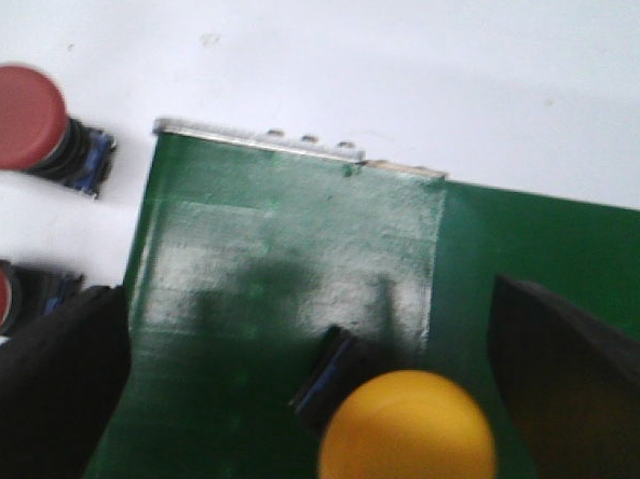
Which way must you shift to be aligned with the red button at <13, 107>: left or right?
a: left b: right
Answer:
a
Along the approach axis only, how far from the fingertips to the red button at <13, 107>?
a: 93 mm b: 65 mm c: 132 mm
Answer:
a
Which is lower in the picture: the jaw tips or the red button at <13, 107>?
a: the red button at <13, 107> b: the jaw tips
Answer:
b
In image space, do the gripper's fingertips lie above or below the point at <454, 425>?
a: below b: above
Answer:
b
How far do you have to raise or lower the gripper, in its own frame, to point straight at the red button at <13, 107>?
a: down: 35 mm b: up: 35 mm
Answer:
b
